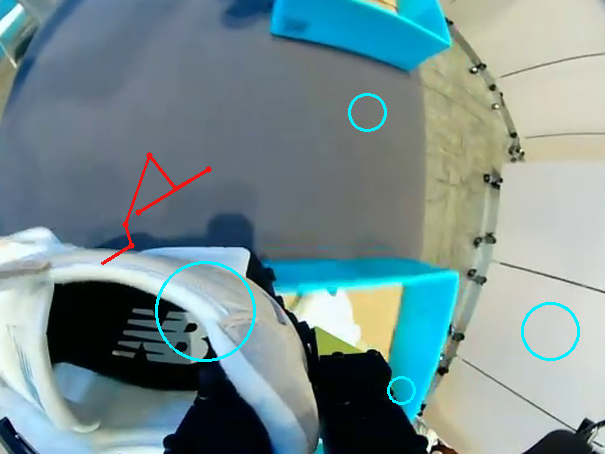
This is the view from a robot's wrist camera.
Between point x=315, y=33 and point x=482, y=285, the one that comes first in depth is point x=315, y=33.
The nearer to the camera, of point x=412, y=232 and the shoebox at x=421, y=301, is the shoebox at x=421, y=301.
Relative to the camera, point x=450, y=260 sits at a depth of 1.534 metres.
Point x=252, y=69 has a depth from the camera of 0.348 metres.
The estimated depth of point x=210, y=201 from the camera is 0.353 metres.
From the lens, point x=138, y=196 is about 0.319 metres away.
